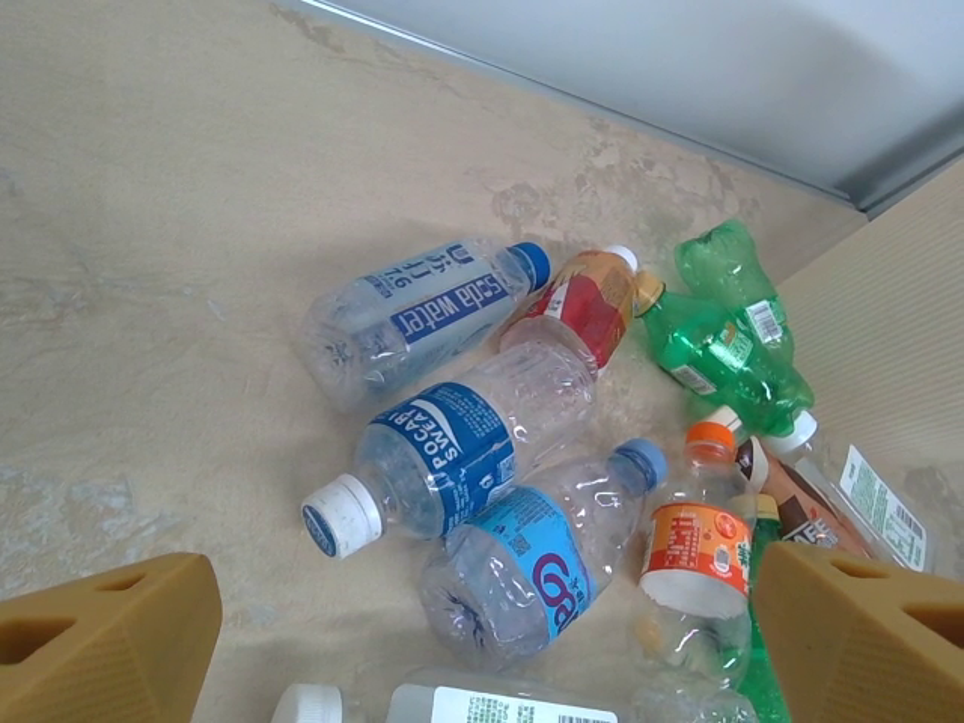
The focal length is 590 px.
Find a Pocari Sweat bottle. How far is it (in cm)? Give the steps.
Pixel: (440, 455)
Endpoints: (413, 398), (485, 506)
Apparent size = sqrt((485 - 413)^2 + (506 - 398)^2) = 130 px
Physical size ≈ 5.9 cm
Distance = focal length * physical size / apparent size = 590 * 5.9 / 130 = 26.8 cm
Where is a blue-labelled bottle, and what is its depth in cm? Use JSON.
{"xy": [520, 571], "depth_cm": 25.9}
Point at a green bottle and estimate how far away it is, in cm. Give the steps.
Pixel: (701, 345)
Endpoints: (687, 386), (740, 323)
Apparent size = sqrt((740 - 687)^2 + (386 - 323)^2) = 82 px
Physical size ≈ 5.8 cm
Distance = focal length * physical size / apparent size = 590 * 5.8 / 82 = 41.7 cm
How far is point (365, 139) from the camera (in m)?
0.399
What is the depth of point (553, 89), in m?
0.558
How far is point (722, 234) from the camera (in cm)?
46.8
